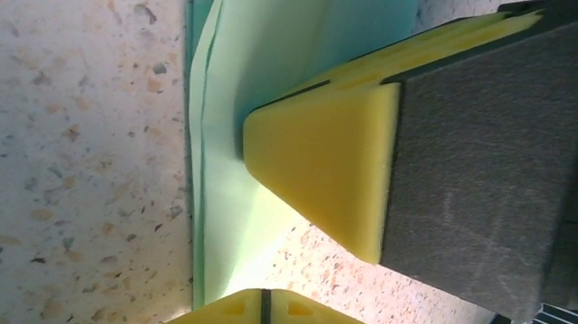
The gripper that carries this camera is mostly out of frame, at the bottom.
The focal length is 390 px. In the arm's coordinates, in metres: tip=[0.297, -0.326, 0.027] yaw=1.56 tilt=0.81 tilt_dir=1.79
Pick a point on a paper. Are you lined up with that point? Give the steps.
Paper: pixel (291, 22)
Where the gripper would land if it went straight down: (223, 281)
Gap right in the image: about 0.024 m
Gap up in the image: about 0.066 m
Image right, in the arm's axes = (cos(yaw), sin(yaw)) = (cos(1.56), sin(1.56)) = (0.011, 1.000)
Image up, in the arm's axes = (-sin(yaw), cos(yaw)) = (-1.000, 0.011)
Move = gap right * image right + gap up * image up = 0.024 * (0.011, 1.000) + 0.066 * (-1.000, 0.011) = (-0.066, 0.025) m
Target = tip + move = (0.297, -0.326) + (-0.066, 0.025) = (0.231, -0.301) m
Distance to move = sqrt((-0.066)^2 + 0.025^2) = 0.071 m
Lined up (within 0.02 m)? 0.071 >= 0.02, so no
